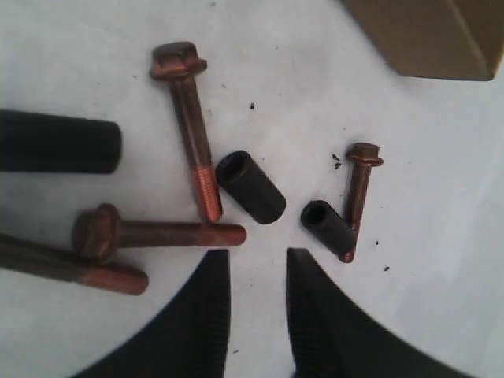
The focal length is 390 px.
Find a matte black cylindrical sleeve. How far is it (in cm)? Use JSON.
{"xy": [240, 176], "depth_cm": 15.8}
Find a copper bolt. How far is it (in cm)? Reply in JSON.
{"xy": [21, 256], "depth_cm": 11.8}
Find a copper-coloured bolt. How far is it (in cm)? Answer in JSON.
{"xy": [363, 153], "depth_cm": 21.4}
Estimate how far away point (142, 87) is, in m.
0.141
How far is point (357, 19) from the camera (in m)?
0.188
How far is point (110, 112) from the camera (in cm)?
13.6
